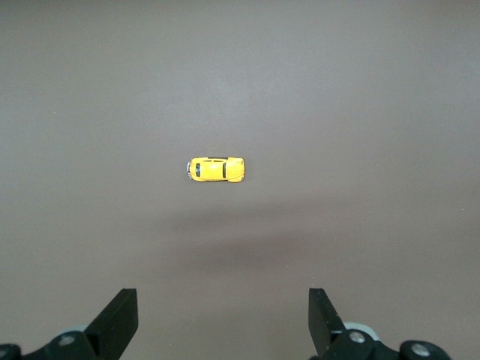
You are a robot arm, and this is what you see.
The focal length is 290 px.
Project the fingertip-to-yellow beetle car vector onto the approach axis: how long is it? 15.6 inches
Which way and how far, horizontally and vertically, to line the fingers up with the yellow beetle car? 2.6 inches to the left / 2.2 inches up
